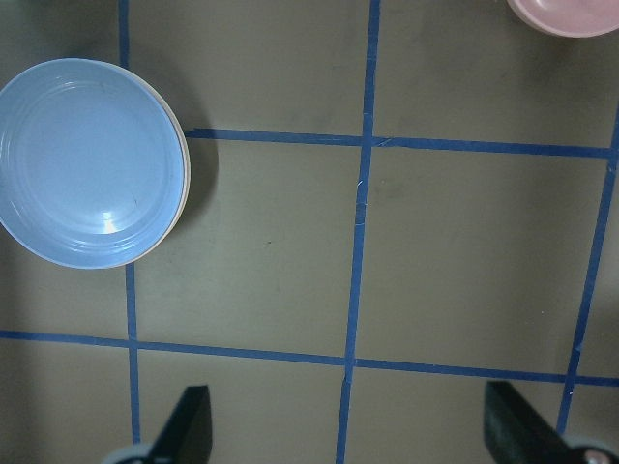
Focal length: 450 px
As for pixel (5, 324) and pixel (468, 220), the farther away is pixel (5, 324).
The estimated depth of pixel (336, 267) from the camera is nineteen inches.
The estimated distance from pixel (334, 192) to pixel (5, 324) is sixteen inches.
Between pixel (334, 192) and pixel (64, 438), the object deeper in the scene is pixel (64, 438).
